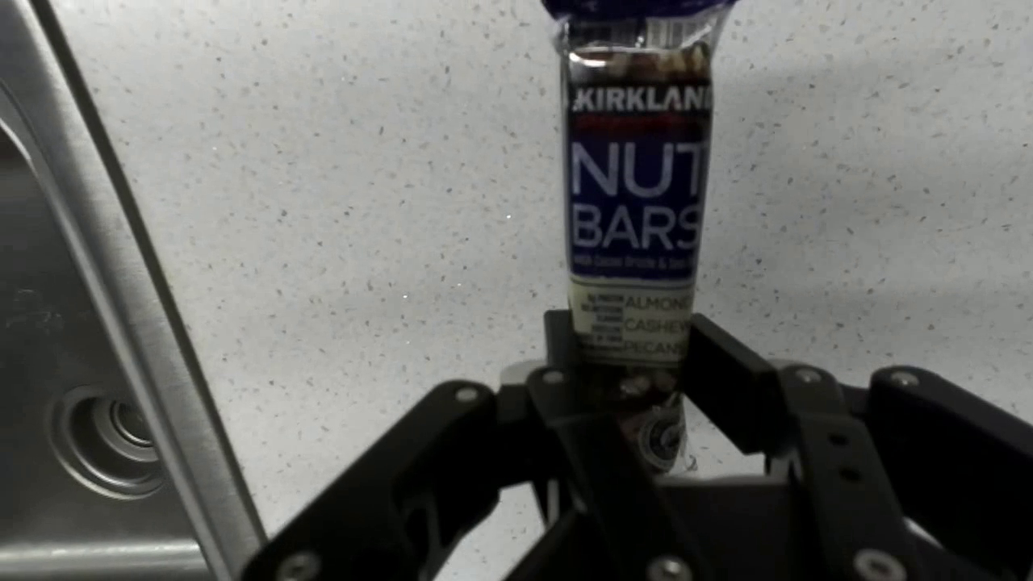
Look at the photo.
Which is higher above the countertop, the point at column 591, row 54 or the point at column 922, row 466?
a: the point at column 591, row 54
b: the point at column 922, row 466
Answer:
b
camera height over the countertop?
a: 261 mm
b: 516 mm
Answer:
a
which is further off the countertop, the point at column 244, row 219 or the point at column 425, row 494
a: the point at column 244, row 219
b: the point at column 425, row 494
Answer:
b
